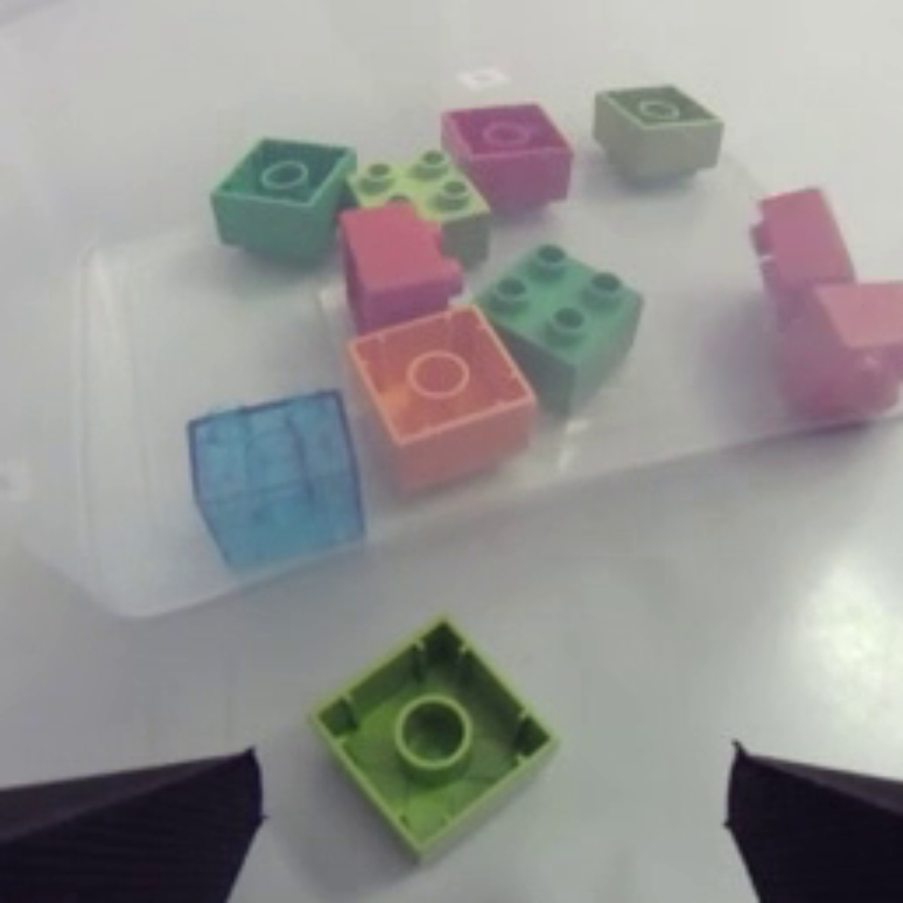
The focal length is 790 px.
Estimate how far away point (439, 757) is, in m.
0.138
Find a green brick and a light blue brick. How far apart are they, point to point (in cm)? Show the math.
Green brick: pixel (435, 736), depth ≈ 14.0 cm
Light blue brick: pixel (295, 519), depth ≈ 15.7 cm
Offset across the image ≈ 5.0 cm
Depth offset = 15.7 − 14.0 = 1.7 cm
Total distance = √(offset across the image² + depth offset²) = √(5.0² + 1.7²) = 5.3 cm
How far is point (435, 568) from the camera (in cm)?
17.1
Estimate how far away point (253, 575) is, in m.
0.168
